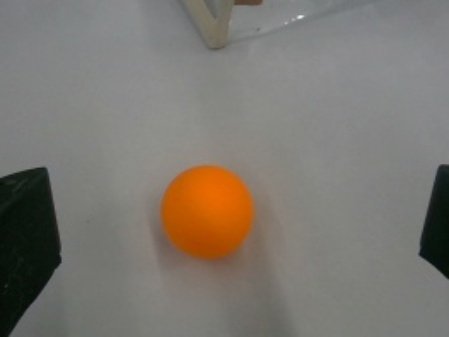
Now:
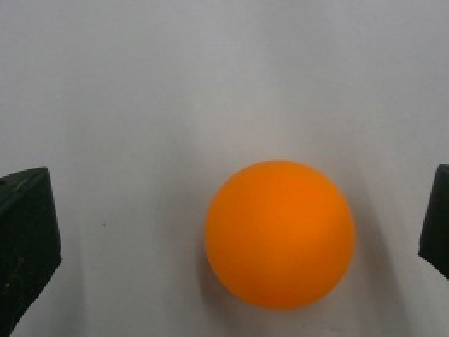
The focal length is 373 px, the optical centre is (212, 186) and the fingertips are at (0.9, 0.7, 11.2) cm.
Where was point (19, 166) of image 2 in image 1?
[19, 169]
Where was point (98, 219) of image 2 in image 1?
[82, 218]
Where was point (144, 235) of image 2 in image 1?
[117, 228]
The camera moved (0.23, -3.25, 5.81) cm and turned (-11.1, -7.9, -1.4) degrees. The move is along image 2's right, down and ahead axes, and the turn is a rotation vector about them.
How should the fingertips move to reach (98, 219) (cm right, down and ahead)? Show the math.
Match in image 1: (82, 218)
Lens distortion: small
Corrected for the turn = (82, 218) rotated by (11.1, 7.9, 1.4) degrees = (137, 143)
Disparity in y = 143 - 219 = -76 px
Pixels from centre = 143 - 186 = -43 px
Depth = (focal length * move down - pixels from centre * move ahead) / disparity = (373 * (-3.25) - (-43) * 5.81) / (-76) = (-1212.25 - (-249.83)) / (-76) = -962.42 / (-76) = 12.7 cm
Right of the camera = (x - centre x) * depth / focal length = (98 - 212) * 12.7 / 373 = -3.9 cm
Down from the camera = (y - centre y) * depth / focal length = (219 - 186) * 12.7 / 373 = 1.1 cm
From the fingertips = (right, down, depth) - fingertips = (-3.9, 1.1, 12.7) - (0.9, 0.7, 11.2) = (-4.8, 0.4, 1.5) cm
Is that point where the fingertips would close? maybe
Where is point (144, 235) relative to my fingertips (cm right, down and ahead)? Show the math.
Match in image 1: (117, 228)
Lens distortion: small
Corrected for the turn = (117, 228) rotated by (11.1, 7.9, 1.4) degrees = (170, 154)
Disparity in y = 154 - 235 = -81 px
Pixels from centre = 154 - 186 = -32 px
Depth = (focal length * move down - pixels from centre * move ahead) / disparity = (373 * (-3.25) - (-32) * 5.81) / (-81) = (-1212.25 - (-185.92)) / (-81) = -1026.33 / (-81) = 12.7 cm
Right of the camera = (x - centre x) * depth / focal length = (144 - 212) * 12.7 / 373 = -2.3 cm
Down from the camera = (y - centre y) * depth / focal length = (235 - 186) * 12.7 / 373 = 1.7 cm
From the fingertips = (right, down, depth) - fingertips = (-2.3, 1.7, 12.7) - (0.9, 0.7, 11.2) = (-3.2, 1.0, 1.5) cm
Is that point where the fingertips would close? maybe
